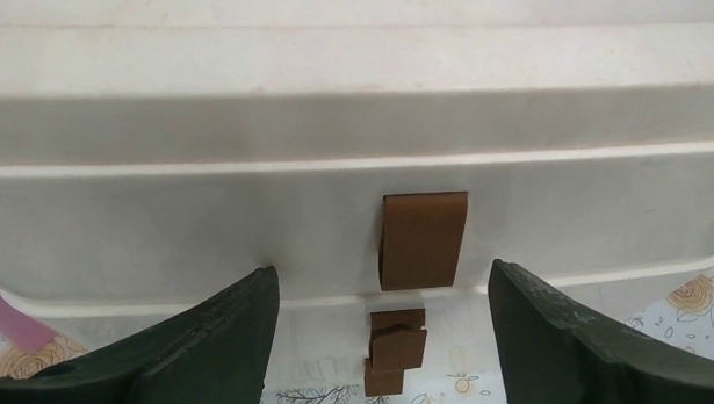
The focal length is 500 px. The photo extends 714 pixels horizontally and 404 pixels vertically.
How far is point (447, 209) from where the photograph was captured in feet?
0.380

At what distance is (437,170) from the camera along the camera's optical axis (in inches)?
4.20

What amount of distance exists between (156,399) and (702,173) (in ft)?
0.422

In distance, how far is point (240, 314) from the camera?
0.372 ft

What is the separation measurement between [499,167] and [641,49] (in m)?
0.036

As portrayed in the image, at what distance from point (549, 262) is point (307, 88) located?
0.355ft

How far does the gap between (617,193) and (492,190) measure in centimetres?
3.5

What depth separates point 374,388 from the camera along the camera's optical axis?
0.259m

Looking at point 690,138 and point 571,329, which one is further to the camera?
point 690,138

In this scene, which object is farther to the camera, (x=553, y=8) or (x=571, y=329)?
(x=553, y=8)

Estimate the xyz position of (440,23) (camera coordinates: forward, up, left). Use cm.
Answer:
(10.9, 3.9, -1.8)

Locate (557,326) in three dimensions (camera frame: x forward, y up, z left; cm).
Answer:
(8.8, -2.3, -3.7)

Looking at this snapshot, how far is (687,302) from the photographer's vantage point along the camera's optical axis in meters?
0.330

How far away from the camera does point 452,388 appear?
0.985ft

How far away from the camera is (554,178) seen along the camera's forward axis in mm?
114

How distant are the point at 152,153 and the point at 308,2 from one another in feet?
0.152

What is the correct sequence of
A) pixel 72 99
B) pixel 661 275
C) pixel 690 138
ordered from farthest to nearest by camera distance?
pixel 661 275 > pixel 690 138 > pixel 72 99

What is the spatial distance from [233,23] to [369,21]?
0.029m

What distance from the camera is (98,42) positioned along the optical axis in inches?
3.55

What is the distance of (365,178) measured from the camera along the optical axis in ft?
0.353

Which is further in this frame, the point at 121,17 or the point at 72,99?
the point at 121,17

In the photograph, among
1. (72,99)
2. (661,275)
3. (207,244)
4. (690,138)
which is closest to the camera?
(72,99)

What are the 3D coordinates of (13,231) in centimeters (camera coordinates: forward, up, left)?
(12.0, -0.7, 8.0)
